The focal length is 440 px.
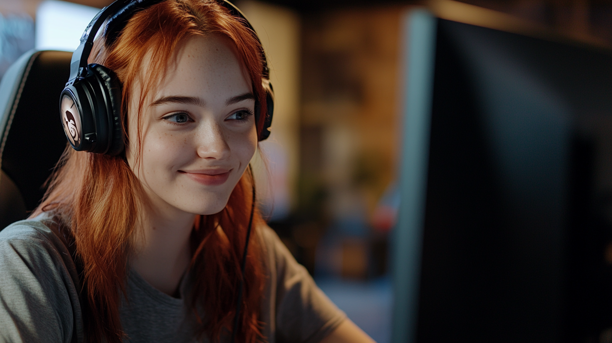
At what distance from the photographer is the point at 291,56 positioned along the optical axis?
15.1 feet

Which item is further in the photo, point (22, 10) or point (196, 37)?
point (22, 10)

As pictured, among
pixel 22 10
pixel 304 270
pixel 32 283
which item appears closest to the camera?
pixel 32 283

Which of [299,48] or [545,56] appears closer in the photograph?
[545,56]

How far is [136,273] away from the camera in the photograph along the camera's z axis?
671mm

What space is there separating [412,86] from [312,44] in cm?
431

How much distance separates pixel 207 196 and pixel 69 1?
255 cm

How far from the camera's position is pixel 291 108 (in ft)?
15.1

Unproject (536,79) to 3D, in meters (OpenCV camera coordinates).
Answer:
(0.34, -0.13, 0.65)

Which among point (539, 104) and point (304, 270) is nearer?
point (539, 104)

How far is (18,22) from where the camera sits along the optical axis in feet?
7.75

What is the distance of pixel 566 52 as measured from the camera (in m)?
0.71

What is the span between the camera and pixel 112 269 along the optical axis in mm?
623

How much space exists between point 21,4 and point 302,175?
260 centimetres

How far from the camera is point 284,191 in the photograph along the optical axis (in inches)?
164

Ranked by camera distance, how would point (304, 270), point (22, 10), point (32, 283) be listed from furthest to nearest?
point (22, 10) → point (304, 270) → point (32, 283)

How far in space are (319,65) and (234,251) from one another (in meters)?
4.03

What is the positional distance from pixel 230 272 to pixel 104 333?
244 mm

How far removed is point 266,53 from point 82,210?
36 cm

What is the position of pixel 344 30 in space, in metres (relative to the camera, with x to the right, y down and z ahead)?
(0.39, -1.42, 4.47)

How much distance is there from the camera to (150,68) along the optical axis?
571mm

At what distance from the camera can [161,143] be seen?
574mm

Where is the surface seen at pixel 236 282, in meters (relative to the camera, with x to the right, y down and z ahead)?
(-0.12, 0.20, 0.79)
